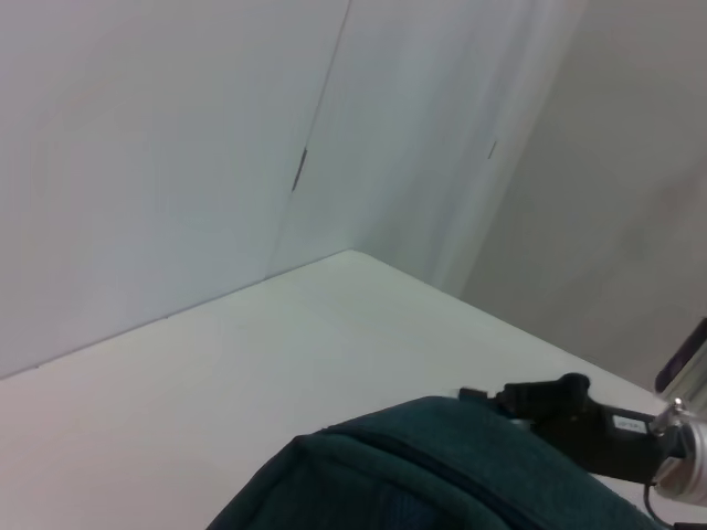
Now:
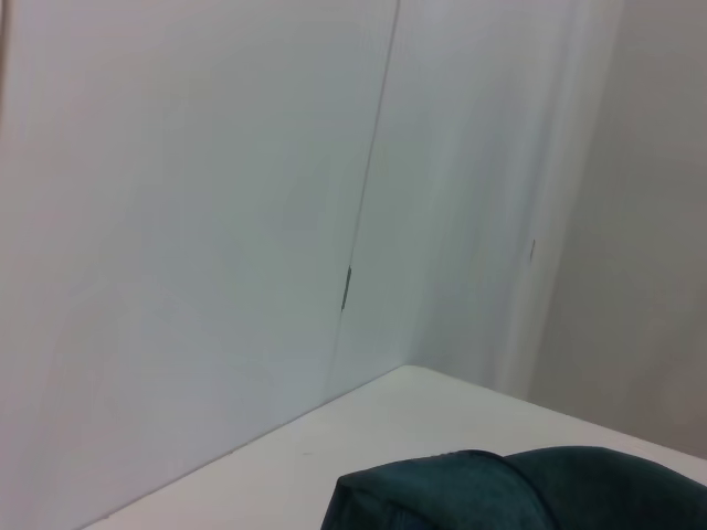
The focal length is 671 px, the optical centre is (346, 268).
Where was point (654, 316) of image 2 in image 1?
[595, 229]
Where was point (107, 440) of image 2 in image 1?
[43, 294]
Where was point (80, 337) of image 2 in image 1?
[19, 191]
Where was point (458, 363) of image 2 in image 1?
[402, 253]
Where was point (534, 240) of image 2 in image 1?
[495, 140]
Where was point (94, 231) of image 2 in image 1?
[39, 83]
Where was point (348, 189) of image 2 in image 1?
[315, 67]
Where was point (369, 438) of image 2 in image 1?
[304, 318]
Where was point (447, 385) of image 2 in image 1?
[387, 275]
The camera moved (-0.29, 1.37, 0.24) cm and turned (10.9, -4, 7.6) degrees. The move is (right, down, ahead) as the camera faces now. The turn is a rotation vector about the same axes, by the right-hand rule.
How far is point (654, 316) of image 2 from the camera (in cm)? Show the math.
Match in image 1: (595, 229)
Lens distortion: small
Without the rotation = (595, 229) rotated by (-10.9, 4, -7.6) degrees = (651, 321)
Parallax in y = 321 − 316 = 5 px, too small to triangulate
Estimated depth ≈ 156.5 cm
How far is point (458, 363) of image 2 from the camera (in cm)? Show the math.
Match in image 1: (402, 253)
Lens distortion: small
Without the rotation = (402, 253) rotated by (-10.9, 4, -7.6) degrees = (457, 371)
Parallax in y = 371 − 363 = 8 px, too small to triangulate
Estimated depth ≈ 109.1 cm
